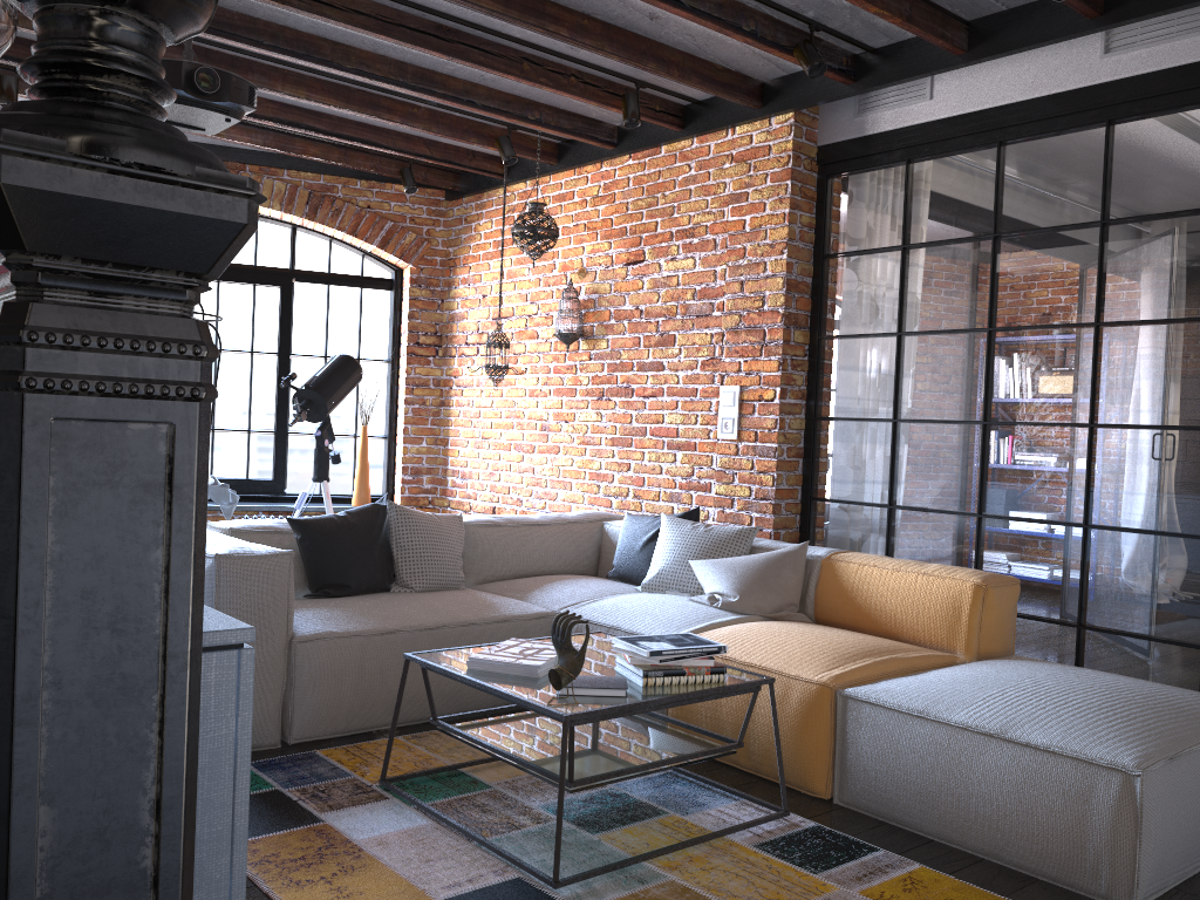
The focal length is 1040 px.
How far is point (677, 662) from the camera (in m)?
2.925
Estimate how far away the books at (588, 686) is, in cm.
271.5
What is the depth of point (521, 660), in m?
2.984
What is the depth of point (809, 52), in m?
4.032
